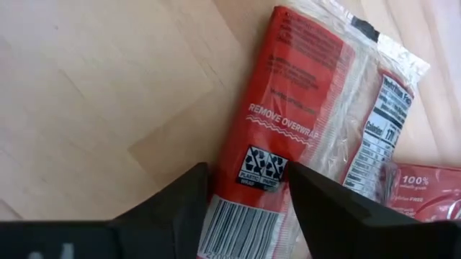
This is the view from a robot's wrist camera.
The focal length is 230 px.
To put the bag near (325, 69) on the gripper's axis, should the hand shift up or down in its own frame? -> up
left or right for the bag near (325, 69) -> right
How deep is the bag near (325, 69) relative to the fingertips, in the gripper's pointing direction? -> 19 mm
